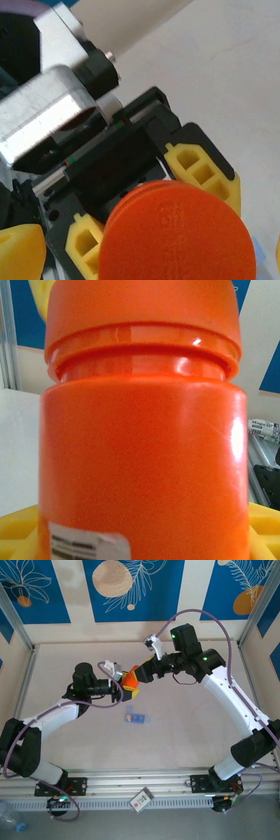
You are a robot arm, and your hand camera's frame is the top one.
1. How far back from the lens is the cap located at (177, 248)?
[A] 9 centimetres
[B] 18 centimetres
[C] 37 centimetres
[A] 9 centimetres
